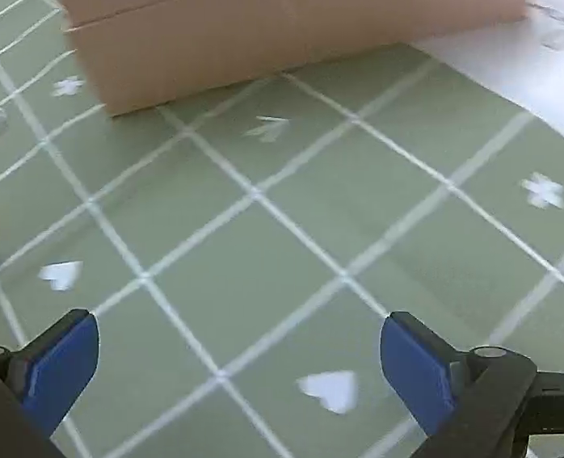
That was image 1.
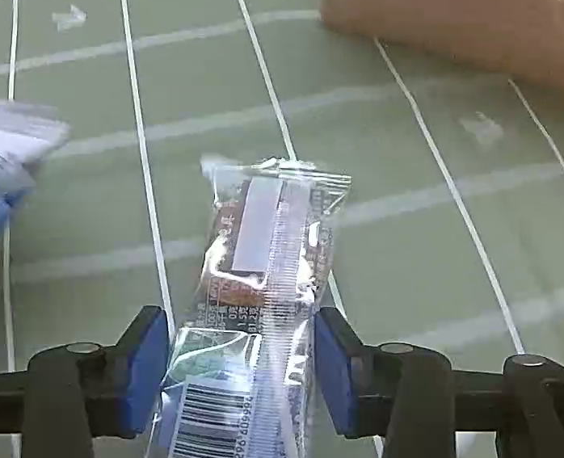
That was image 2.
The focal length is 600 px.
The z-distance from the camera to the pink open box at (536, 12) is 0.202 m.
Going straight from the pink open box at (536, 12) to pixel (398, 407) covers 0.179 m.
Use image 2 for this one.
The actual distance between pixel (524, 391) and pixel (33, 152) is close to 0.127 m.
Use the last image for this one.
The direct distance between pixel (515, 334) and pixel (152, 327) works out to 0.118 m.
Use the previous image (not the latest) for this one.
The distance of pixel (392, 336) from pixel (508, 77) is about 0.152 m.
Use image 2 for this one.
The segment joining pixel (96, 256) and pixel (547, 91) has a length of 0.188 m.
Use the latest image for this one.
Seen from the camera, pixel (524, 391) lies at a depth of 0.082 m.
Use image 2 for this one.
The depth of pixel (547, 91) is 0.230 m.
